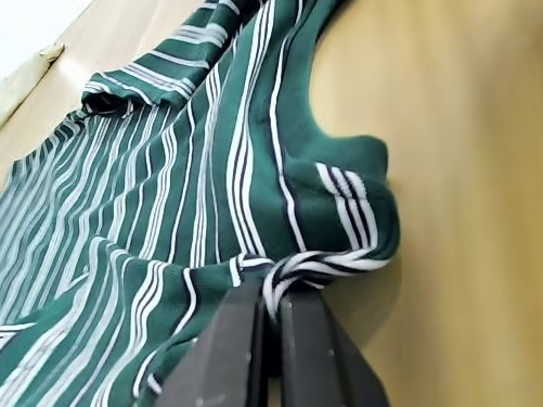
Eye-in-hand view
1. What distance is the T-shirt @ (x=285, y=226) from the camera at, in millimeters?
Roughly 113 mm
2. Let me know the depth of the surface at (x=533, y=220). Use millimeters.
Roughly 95 mm
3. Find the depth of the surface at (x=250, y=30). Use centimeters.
Roughly 21.1 cm
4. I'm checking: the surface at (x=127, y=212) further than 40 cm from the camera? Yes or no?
No
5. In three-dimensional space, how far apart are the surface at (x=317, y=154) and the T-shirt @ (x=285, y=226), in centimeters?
Roughly 3.5 cm
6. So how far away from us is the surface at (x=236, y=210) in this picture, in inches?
Roughly 5.3 in
